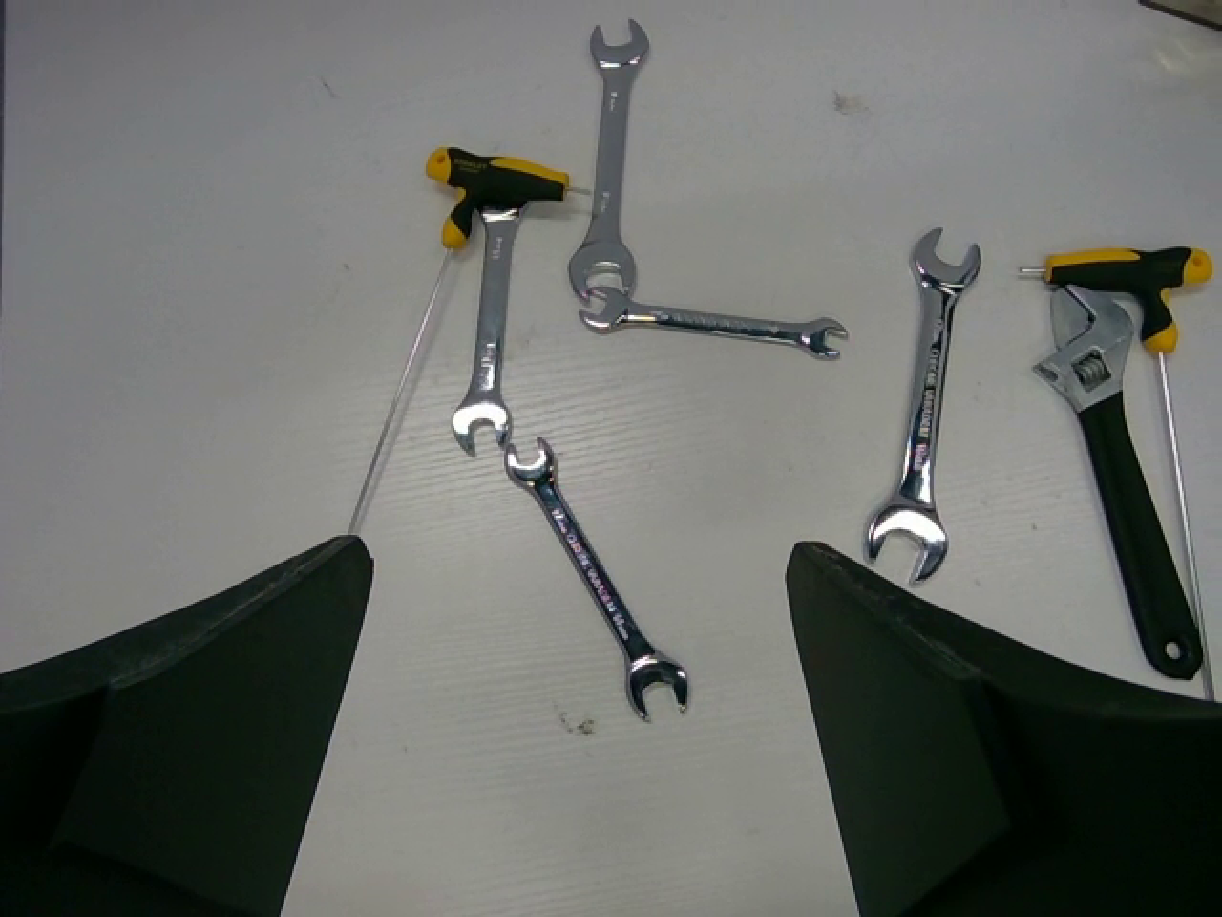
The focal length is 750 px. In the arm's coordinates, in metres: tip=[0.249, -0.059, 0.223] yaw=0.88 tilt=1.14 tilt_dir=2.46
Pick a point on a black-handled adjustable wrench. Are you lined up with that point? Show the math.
Black-handled adjustable wrench: at (1093, 325)
Going straight down, the gripper lands at: (604, 621)
Error right in the image ≈ 0.244 m
Error up in the image ≈ 0.143 m
Image right, in the arm's axes = (cos(yaw), sin(yaw)) = (cos(0.88), sin(0.88)) = (0.637, 0.771)
Image up, in the arm's axes = (-sin(yaw), cos(yaw)) = (-0.771, 0.637)
Move = error right × image right + error up × image up = 0.244 × (0.637, 0.771) + 0.143 × (-0.771, 0.637) = (0.045, 0.279) m
Target = tip + move = (0.249, -0.059) + (0.045, 0.279) = (0.294, 0.220) m
Length of the move = √(0.045² + 0.279²) = 0.283 m
Lined up (within 0.02 m)? 0.283 ≥ 0.02, so no
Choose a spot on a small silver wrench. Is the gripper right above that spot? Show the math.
Small silver wrench: at (482, 409)
Going straight down, the gripper lands at: (604, 621)
Error right in the image ≈ -0.062 m
Error up in the image ≈ 0.105 m
Image right, in the arm's axes = (cos(yaw), sin(yaw)) = (cos(0.88), sin(0.88)) = (0.637, 0.771)
Image up, in the arm's axes = (-sin(yaw), cos(yaw)) = (-0.771, 0.637)
Move = error right × image right + error up × image up = -0.062 × (0.637, 0.771) + 0.105 × (-0.771, 0.637) = (-0.120, 0.019) m
Target = tip + move = (0.249, -0.059) + (-0.120, 0.019) = (0.129, -0.040) m
Length of the move = √((-0.120)² + 0.019²) = 0.121 m
Lined up (within 0.02 m)? 0.121 ≥ 0.02, so no
